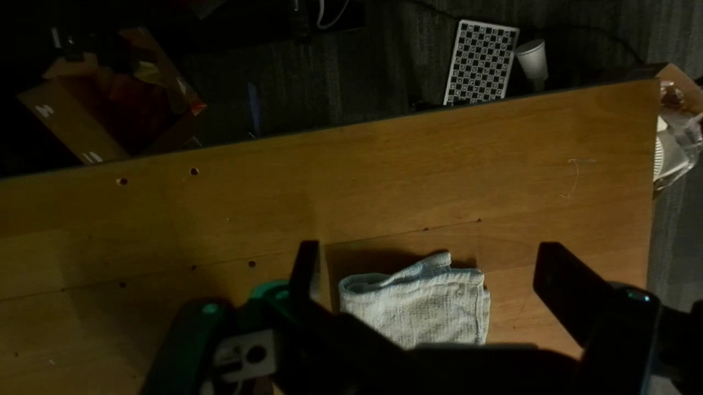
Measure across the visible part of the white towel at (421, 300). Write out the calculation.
True span ≈ 19.6 cm
Edges: (340, 305), (489, 296)
Span in the image = √((489 - 340)² + (305 - 296)²) = 149 px
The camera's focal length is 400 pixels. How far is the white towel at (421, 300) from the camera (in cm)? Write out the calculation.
Distance from the camera = focal length × true span / span in the image = 400 × 19.6 / 149 = 52.6 cm
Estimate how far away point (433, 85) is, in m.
1.264
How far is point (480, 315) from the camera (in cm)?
53.3
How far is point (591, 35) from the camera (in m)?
1.263
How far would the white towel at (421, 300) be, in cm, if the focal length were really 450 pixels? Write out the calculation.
Distance from the camera = focal length × true span / span in the image = 450 × 19.6 / 149 = 59.2 cm
